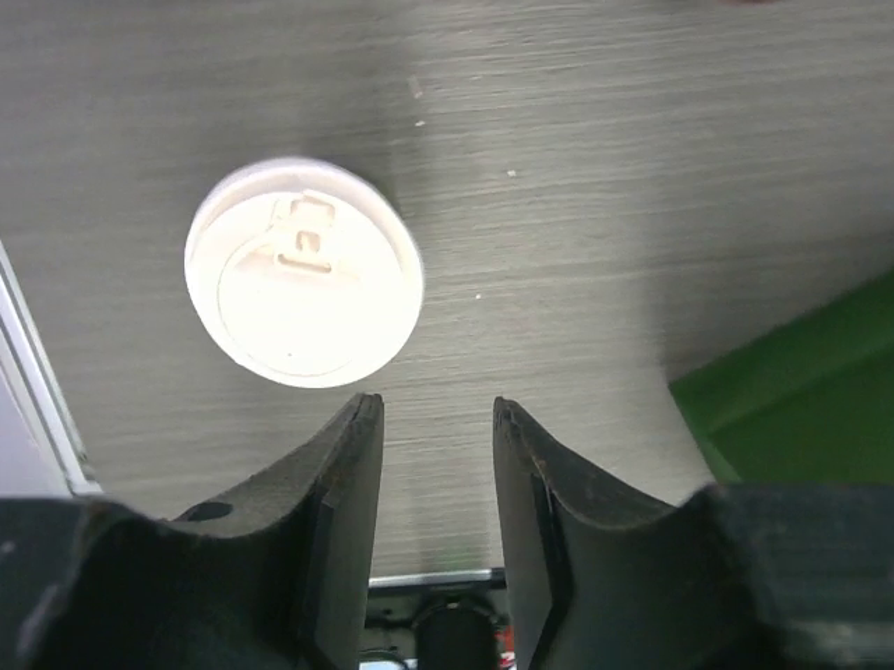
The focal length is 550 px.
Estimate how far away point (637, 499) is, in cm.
7.9
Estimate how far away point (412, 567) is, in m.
0.410
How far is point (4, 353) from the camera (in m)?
0.345
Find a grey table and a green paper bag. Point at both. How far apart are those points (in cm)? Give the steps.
Grey table: at (629, 168), depth ≈ 30.0 cm
Green paper bag: at (799, 384), depth ≈ 29.2 cm
Gap across the image ≈ 14.8 cm
Depth gap = 30.0 - 29.2 = 0.8 cm
Distance = √(gap across the image² + depth gap²) = √(14.8² + 0.8²) = 14.8 cm
